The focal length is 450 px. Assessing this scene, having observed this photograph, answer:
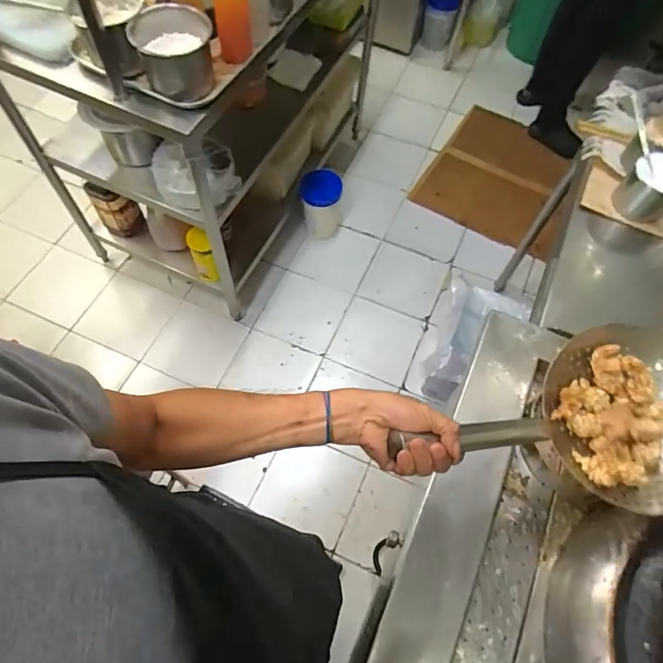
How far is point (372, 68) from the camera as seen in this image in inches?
83.24

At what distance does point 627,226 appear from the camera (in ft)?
3.172

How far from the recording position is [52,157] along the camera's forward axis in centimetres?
131.3

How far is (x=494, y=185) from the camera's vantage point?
6.076ft

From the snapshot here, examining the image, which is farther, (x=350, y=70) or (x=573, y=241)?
(x=350, y=70)

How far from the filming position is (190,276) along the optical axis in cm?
159.1

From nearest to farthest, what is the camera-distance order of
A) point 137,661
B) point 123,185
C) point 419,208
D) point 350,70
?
1. point 137,661
2. point 123,185
3. point 350,70
4. point 419,208

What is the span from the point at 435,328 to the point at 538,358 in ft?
2.829

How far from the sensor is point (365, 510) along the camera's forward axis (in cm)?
140.2

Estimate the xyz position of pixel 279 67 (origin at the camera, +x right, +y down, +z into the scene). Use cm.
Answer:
(-17.1, -84.0, 154.3)

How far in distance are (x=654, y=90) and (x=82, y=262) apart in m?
1.802

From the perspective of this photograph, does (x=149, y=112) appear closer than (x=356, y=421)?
No

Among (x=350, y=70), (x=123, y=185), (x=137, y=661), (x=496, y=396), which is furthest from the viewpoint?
(x=350, y=70)

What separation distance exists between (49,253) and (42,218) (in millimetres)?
137

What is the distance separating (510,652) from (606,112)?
1122mm

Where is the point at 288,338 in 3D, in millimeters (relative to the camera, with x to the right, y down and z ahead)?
(-157, 33, 1632)

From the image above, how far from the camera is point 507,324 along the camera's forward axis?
0.788 meters

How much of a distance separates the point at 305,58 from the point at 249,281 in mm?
735

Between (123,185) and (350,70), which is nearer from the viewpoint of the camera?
(123,185)

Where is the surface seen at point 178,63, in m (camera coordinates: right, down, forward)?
(-0.297, -0.509, 0.916)

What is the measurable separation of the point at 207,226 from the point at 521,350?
2.971ft

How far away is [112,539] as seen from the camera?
24.8 centimetres

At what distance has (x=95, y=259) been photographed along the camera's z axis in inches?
67.28
